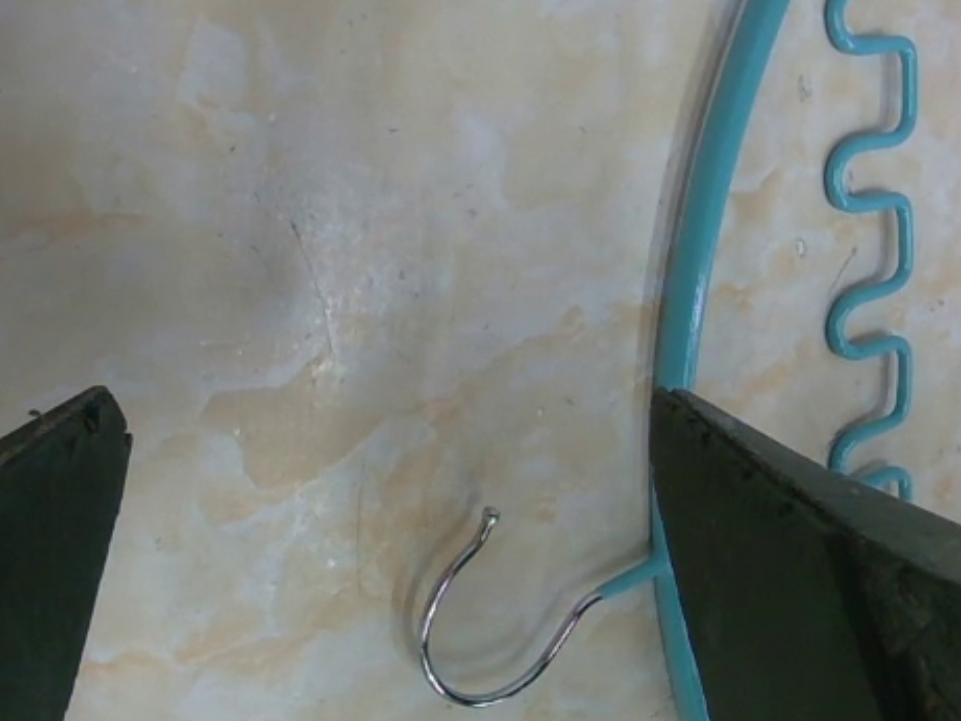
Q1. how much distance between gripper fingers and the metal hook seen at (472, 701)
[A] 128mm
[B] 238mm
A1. A

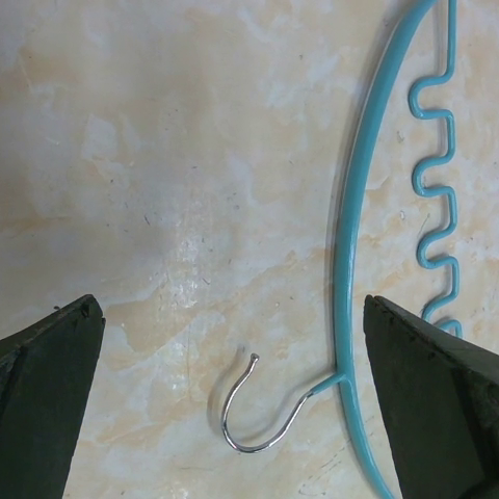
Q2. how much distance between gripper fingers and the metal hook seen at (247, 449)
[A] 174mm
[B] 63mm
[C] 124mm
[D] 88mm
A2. C

